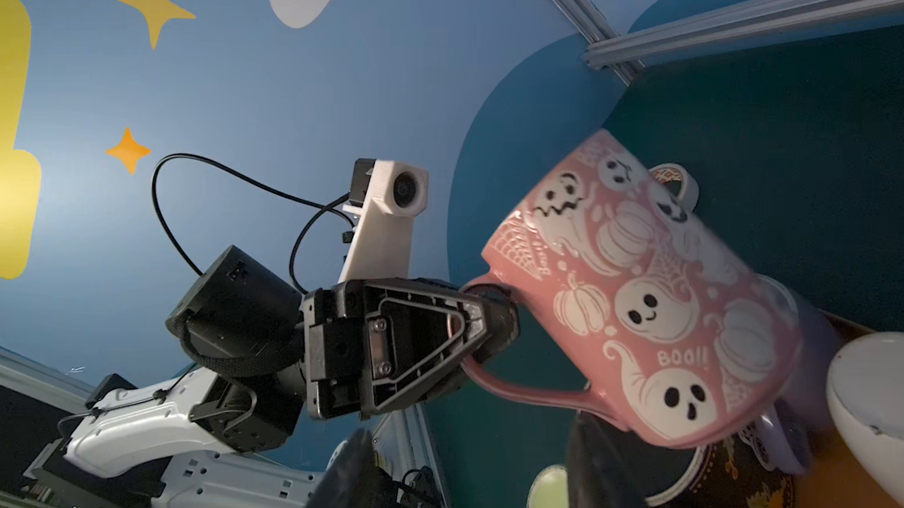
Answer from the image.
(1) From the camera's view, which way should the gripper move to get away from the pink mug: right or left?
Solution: left
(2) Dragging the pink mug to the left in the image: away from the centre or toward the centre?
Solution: toward the centre
